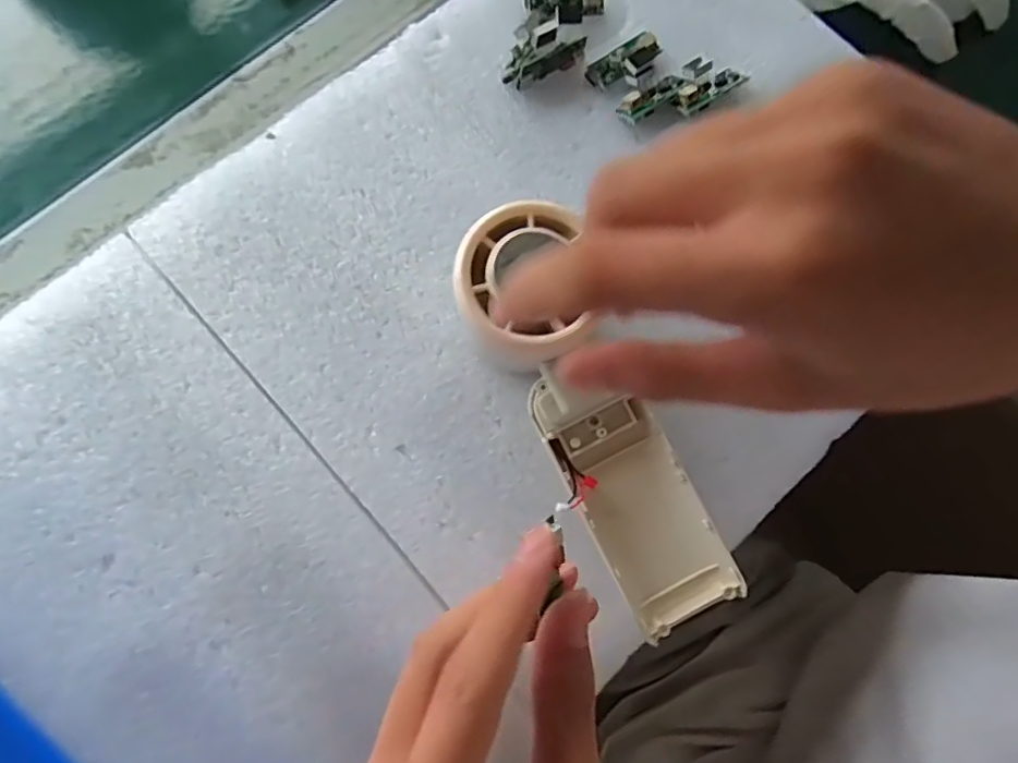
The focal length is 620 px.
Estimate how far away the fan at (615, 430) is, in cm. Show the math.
Edge pixels: (495, 210), (682, 623)
Actual size ≈ 16.8 cm
Size in the image = √((682 - 495)² + (623 - 210)²) = 453 px
Distance from the camera = focal length × actual size / size in the image = 620 × 16.8 / 453 = 23.0 cm
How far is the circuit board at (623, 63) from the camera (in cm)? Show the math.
Edge pixels: (590, 84), (659, 43)
Actual size ≈ 3.8 cm
Size in the image = √((659 - 590)² + (84 - 43)²) = 80 px
Distance from the camera = focal length × actual size / size in the image = 620 × 3.8 / 80 = 29.4 cm
